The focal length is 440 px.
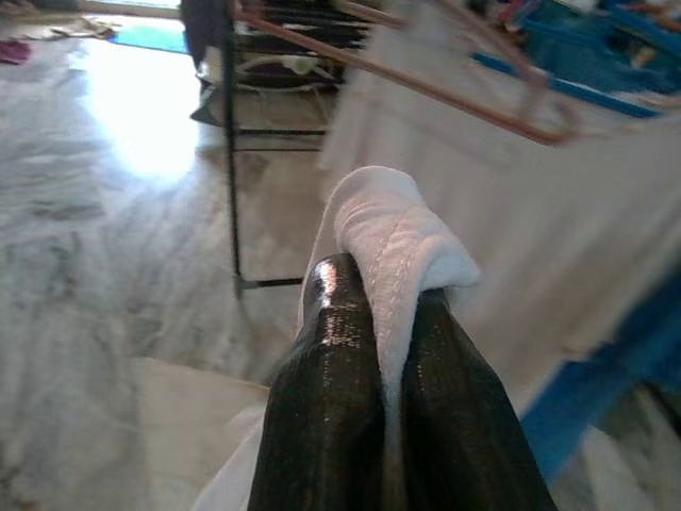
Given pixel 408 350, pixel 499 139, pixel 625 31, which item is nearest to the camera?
pixel 408 350

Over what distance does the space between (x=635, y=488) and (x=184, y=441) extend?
87.7 centimetres

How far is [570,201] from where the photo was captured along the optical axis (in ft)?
1.535

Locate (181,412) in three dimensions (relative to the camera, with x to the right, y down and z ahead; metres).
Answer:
(-0.312, 0.304, 0.817)

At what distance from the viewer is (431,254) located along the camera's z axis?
0.226 ft

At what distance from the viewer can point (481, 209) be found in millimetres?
522

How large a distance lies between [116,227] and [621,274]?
1.130 meters

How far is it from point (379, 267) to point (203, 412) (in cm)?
85.6

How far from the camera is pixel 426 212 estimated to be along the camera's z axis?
79mm

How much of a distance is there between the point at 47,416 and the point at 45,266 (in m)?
0.375

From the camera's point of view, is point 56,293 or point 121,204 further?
point 121,204

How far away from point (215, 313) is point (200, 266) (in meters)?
0.158

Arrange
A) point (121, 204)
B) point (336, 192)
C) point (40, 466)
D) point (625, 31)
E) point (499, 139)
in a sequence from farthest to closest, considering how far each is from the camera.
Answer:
point (121, 204), point (40, 466), point (499, 139), point (625, 31), point (336, 192)

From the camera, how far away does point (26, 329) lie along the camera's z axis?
2.896 ft

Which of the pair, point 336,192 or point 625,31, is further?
point 625,31

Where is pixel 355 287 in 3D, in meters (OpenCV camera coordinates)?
(0.002, 0.005, 0.069)

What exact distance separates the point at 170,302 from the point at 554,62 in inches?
34.56

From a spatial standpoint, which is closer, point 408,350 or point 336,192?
point 408,350

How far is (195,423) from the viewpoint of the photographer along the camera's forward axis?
80.7 centimetres

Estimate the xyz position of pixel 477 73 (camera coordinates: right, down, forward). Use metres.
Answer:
(0.145, -0.196, 0.460)

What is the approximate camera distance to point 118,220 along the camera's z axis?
1150 millimetres

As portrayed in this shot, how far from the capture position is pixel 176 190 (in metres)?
1.282

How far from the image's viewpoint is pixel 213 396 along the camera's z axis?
84.0 cm
